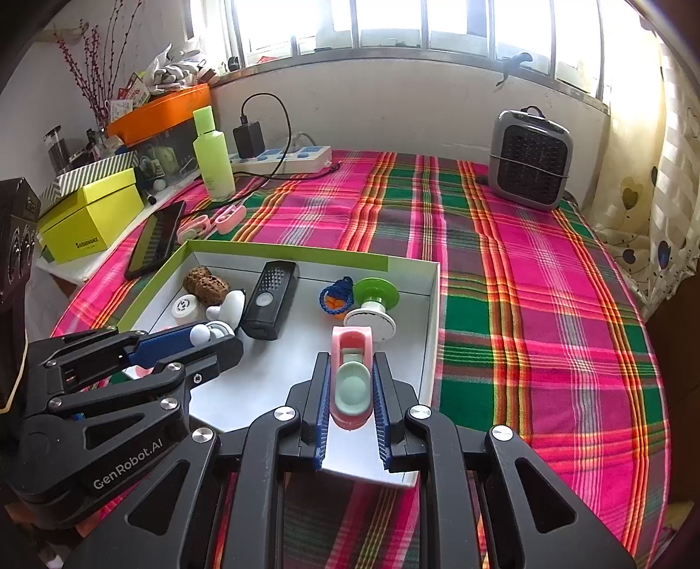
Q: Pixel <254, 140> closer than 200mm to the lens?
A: No.
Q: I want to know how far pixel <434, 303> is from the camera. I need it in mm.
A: Depth: 172mm.
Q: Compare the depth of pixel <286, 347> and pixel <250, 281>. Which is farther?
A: The more distant is pixel <250, 281>.
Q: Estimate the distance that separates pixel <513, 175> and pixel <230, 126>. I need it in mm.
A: Just about 645mm.
